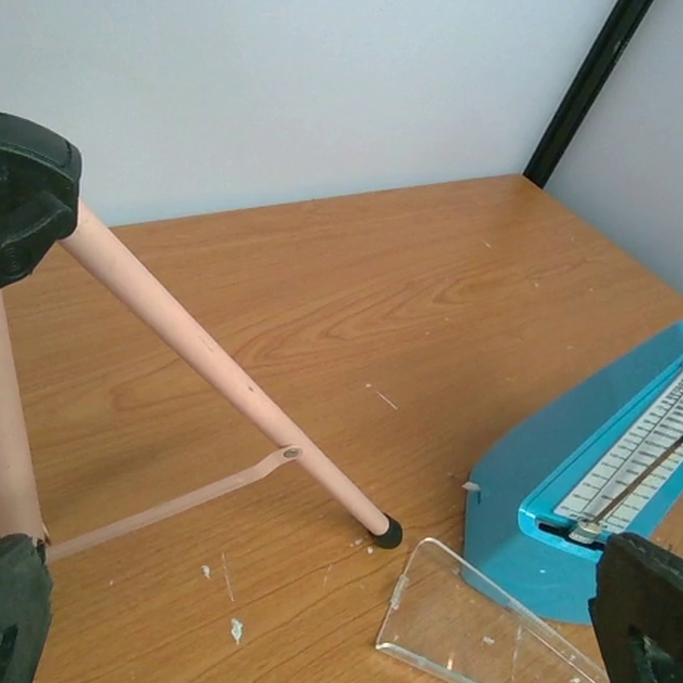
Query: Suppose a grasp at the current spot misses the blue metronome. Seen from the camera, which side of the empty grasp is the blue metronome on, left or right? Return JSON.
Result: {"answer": "right"}
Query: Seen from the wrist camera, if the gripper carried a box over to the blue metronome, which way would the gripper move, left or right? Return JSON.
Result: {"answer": "right"}
